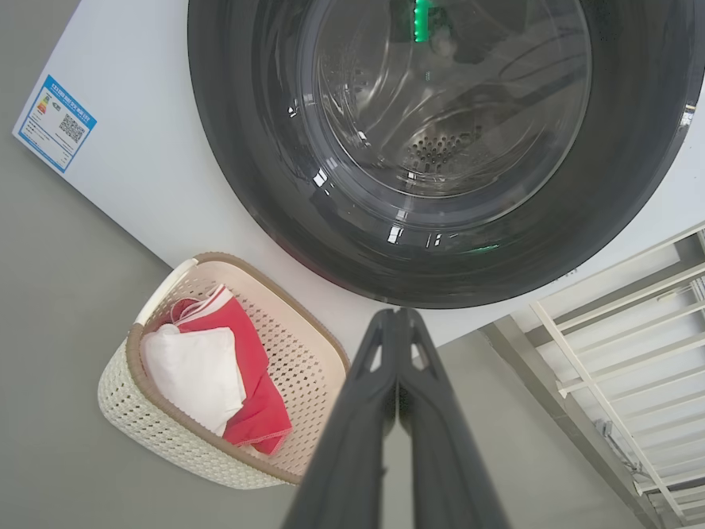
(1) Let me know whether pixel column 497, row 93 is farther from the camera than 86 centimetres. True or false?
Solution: False
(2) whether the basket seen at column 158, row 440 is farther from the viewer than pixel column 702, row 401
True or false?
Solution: False
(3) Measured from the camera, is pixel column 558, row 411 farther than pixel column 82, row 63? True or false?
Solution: True
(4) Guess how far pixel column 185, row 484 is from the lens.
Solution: 49.9 centimetres
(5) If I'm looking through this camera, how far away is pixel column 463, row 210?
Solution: 49.6 centimetres
